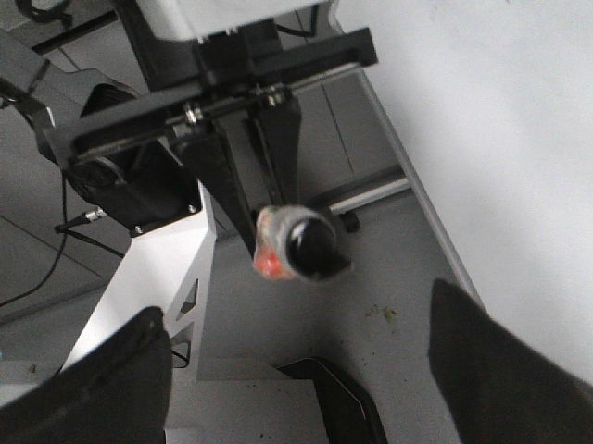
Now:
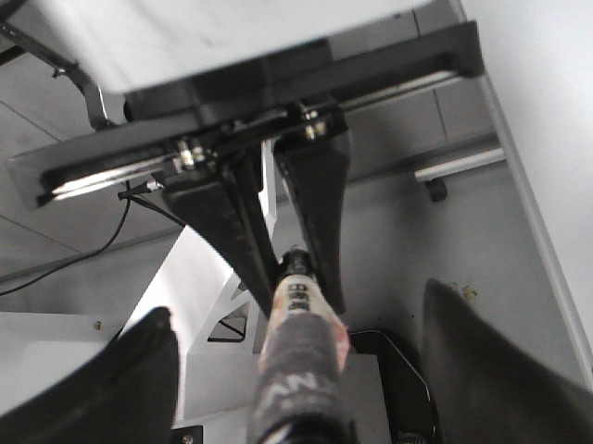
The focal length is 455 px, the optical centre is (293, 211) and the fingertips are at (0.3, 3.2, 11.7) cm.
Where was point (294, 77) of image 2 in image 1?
[262, 60]
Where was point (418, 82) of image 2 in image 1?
[337, 70]
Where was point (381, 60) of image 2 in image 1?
[314, 50]
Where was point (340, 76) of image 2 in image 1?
[290, 60]
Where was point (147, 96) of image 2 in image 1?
[163, 71]
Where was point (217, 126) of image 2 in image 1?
[210, 94]
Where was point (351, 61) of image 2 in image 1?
[295, 50]
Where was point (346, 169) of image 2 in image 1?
[299, 128]
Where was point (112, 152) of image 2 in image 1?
[132, 118]
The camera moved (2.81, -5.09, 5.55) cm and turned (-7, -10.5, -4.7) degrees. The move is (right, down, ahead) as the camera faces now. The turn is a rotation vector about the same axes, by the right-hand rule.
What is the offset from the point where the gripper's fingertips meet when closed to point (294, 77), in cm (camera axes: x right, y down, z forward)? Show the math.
In image 1: (262, 60)
Lens distortion: small
Without the rotation = (262, 60) rotated by (7, 10.5, 4.7) degrees = (362, -5)
Parallax in y = -5 - 77 = -82 px
Pixels from centre = -5 - 211 = -216 px
Depth = (focal length × move down - pixels from centre × move ahead) / parallax = (455 × (-5.09) - (-216) × 5.55) / (-82) = (-2315.95 - (-1198.8)) / (-82) = -1117.15 / (-82) = 13.6 cm
Right of the camera = (x - centre x) × depth / focal length = (294 - 293) × 13.6 / 455 = 0.0 cm
Down from the camera = (y - centre y) × depth / focal length = (77 - 211) × 13.6 / 455 = -4.0 cm
From the fingertips = (right, down, depth) - fingertips = (0.0, -4.0, 13.6) - (0.3, 3.2, 11.7) = (-0.3, -7.2, 1.9) cm
Between the fingers? no
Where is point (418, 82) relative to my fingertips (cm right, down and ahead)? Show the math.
In image 1: (337, 70)
Lens distortion: small
Without the rotation = (337, 70) rotated by (7, 10.5, 4.7) degrees = (443, 7)
Parallax in y = 7 - 82 = -75 px
Pixels from centre = 7 - 211 = -204 px
Depth = (focal length × move down - pixels from centre × move ahead) / parallax = (455 × (-5.09) - (-204) × 5.55) / (-75) = (-2315.95 - (-1132.2)) / (-75) = -1183.75 / (-75) = 15.8 cm
Right of the camera = (x - centre x) × depth / focal length = (418 - 293) × 15.8 / 455 = 4.3 cm
Down from the camera = (y - centre y) × depth / focal length = (82 - 211) × 15.8 / 455 = -4.5 cm
From the fingertips = (right, down, depth) - fingertips = (4.3, -4.5, 15.8) - (0.3, 3.2, 11.7) = (4.0, -7.7, 4.1) cm
Between the fingers? no
